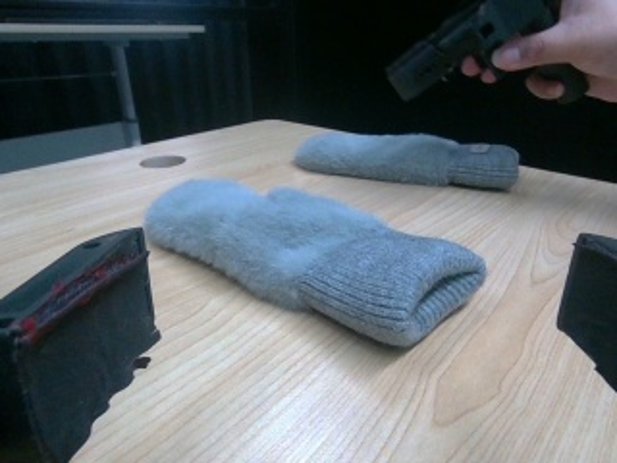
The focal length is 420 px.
Q1. Quick sanity check: the spot at pixel (494, 184) more than 200 mm out from the camera?
A1. yes

Q2. What's the range from the camera to the spot at pixel (249, 271) (millimetres)?
A2. approx. 229 mm

Q3. Which sits in front relative to the camera, the spot at pixel (575, 427) or the spot at pixel (220, 203)?
A3. the spot at pixel (575, 427)

Q4. Is the spot at pixel (438, 236) nearer to the camera than the spot at pixel (299, 134), or the other way round?
A4. the spot at pixel (438, 236)

Q5. Checking: how far is the spot at pixel (197, 78) from my camera right now (millimetres)?
A5. approx. 1964 mm

Q6. Kindly provide the distance between the spot at pixel (197, 78) and the spot at pixel (494, 184). Use millimetres.
A6. approx. 1855 mm

